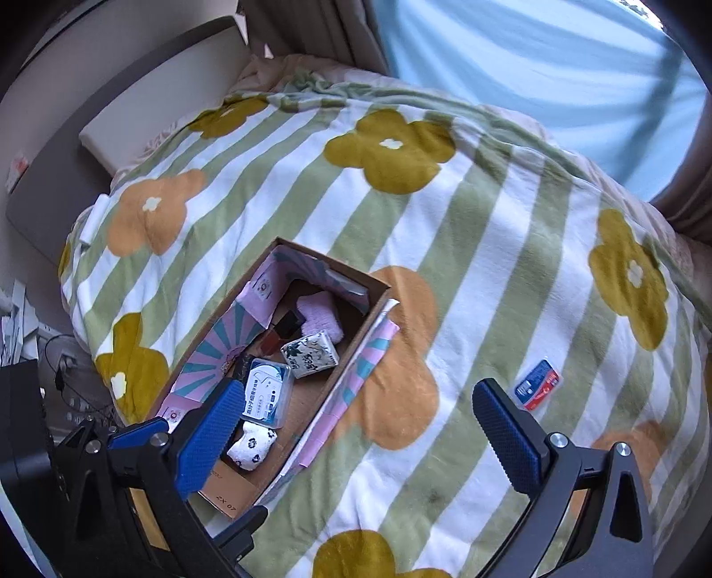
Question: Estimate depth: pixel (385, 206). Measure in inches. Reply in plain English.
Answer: It's about 17.2 inches away.

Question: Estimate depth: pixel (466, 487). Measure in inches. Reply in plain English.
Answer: It's about 11.2 inches away.

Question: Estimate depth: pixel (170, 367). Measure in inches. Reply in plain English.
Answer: It's about 14.7 inches away.

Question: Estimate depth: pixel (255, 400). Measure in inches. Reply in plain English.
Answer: It's about 12.6 inches away.

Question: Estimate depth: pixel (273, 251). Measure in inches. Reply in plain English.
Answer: It's about 13.5 inches away.

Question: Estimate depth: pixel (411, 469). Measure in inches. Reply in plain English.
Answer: It's about 12.0 inches away.

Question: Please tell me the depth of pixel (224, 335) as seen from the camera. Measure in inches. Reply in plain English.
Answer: Roughly 12.7 inches from the viewpoint.

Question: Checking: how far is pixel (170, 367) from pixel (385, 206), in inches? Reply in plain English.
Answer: They're about 18.0 inches apart.

